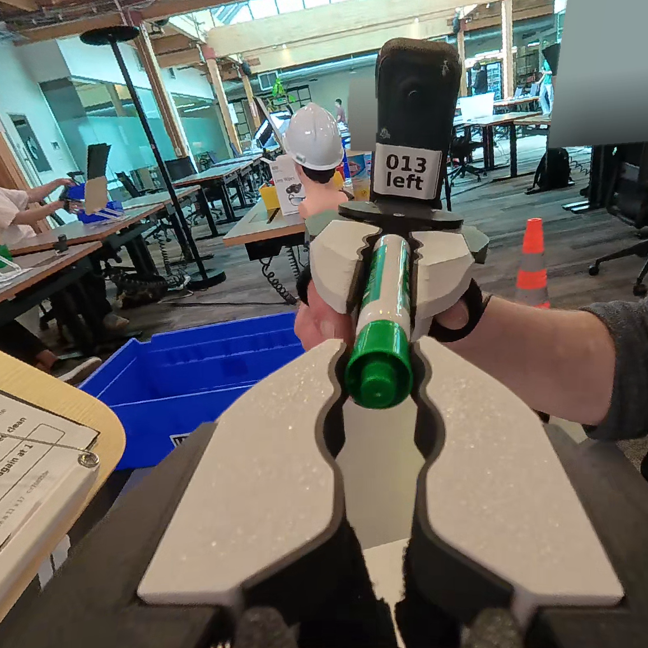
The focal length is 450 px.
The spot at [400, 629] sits 12.3 in from the camera.
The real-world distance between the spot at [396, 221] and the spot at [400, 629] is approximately 11.6 in.
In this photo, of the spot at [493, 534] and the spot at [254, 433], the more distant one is the spot at [254, 433].
